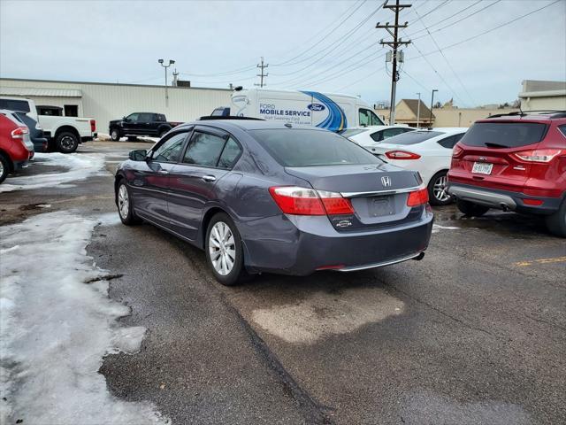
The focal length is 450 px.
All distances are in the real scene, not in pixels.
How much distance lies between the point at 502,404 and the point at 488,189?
15.3ft

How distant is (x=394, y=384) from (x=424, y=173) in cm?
648

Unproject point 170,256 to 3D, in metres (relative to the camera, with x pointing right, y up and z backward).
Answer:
(-1.28, -0.50, -5.15)

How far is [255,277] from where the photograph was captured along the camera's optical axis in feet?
13.9

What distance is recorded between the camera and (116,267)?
471cm

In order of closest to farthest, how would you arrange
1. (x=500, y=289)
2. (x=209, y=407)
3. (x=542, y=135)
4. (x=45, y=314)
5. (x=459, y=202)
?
(x=209, y=407), (x=45, y=314), (x=500, y=289), (x=542, y=135), (x=459, y=202)

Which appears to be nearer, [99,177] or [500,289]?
[500,289]

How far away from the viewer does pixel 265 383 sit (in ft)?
8.87

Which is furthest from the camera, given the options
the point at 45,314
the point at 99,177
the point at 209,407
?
the point at 99,177

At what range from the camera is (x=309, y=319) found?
11.8 feet

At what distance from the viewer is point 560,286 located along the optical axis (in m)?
4.54

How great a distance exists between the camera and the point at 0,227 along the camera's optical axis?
249 inches

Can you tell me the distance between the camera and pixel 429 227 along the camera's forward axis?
4.17 meters

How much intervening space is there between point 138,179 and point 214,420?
414cm

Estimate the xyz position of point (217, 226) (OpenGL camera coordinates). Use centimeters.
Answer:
(-63, -13, -429)

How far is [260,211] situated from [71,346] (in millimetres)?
1678

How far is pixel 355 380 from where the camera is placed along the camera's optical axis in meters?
2.76

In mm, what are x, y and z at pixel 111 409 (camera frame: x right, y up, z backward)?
(-914, -1051, -2414)

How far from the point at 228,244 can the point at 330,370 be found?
65.5 inches

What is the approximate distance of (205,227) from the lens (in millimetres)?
4488

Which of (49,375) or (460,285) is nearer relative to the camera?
(49,375)

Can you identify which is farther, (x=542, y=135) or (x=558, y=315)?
(x=542, y=135)

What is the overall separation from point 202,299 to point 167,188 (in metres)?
1.69
